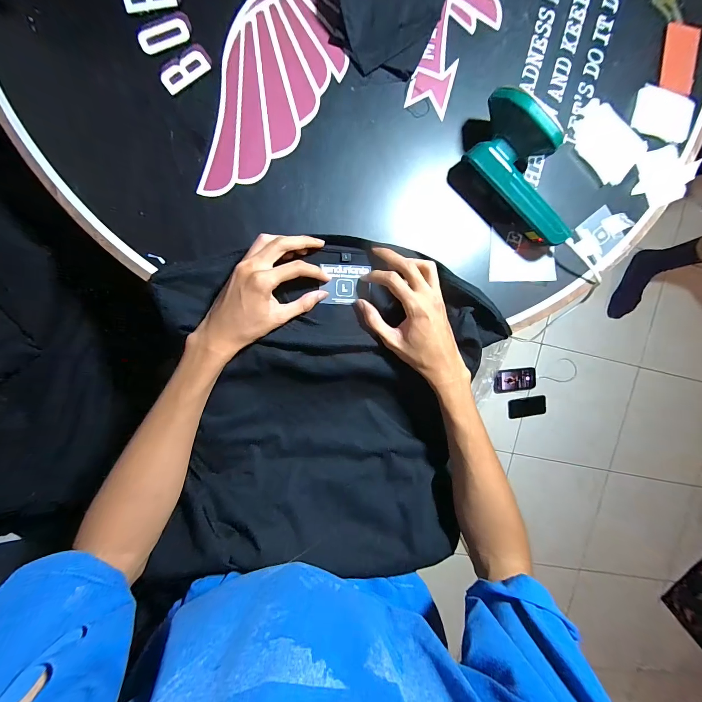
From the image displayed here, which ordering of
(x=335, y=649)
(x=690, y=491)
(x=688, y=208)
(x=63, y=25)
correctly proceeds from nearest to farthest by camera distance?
(x=335, y=649) < (x=63, y=25) < (x=688, y=208) < (x=690, y=491)

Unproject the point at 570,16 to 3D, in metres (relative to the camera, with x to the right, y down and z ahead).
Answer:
(0.292, -0.445, 0.401)

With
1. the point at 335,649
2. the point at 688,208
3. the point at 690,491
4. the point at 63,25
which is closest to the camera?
the point at 335,649

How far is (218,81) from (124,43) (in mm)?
108

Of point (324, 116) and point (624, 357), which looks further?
point (624, 357)

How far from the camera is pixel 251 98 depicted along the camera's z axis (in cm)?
36.5

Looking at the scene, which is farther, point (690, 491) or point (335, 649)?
point (690, 491)

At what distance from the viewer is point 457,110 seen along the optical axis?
0.393 meters

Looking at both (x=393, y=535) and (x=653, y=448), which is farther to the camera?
(x=653, y=448)

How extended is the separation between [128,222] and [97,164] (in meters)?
0.076

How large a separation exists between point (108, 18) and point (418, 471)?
657 mm

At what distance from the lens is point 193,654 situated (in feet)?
0.783

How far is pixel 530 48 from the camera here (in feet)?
1.302

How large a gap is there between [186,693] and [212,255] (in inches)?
15.61

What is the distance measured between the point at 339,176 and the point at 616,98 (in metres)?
0.403

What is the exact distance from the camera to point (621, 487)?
129.1 centimetres

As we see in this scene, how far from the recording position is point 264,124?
0.369 meters

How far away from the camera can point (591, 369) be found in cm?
105.2

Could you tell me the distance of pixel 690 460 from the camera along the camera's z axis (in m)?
1.135

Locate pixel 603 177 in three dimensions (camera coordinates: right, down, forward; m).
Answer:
(0.352, -0.242, 0.419)

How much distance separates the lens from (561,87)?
40.3 cm

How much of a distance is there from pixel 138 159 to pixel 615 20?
25.62 inches

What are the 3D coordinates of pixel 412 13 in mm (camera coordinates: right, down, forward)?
(76, -419, 373)
